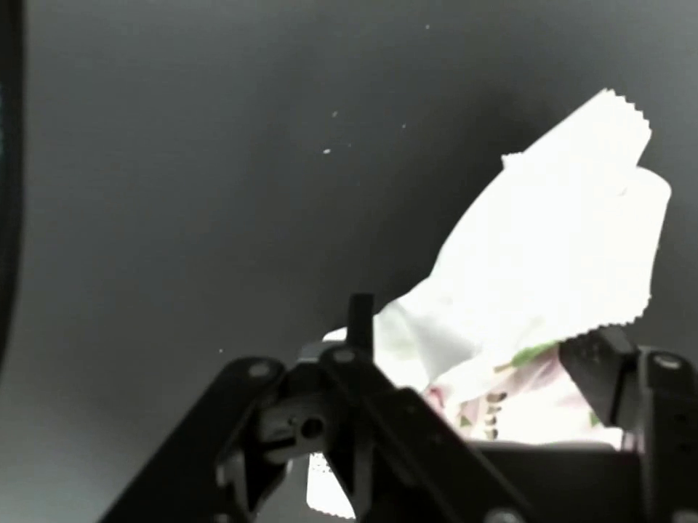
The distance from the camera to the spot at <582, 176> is 149 mm.
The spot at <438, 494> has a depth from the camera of 73 mm.
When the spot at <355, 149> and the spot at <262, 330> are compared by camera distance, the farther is the spot at <262, 330>.
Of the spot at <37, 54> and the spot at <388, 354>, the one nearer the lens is the spot at <388, 354>.
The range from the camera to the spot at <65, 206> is 213 mm.
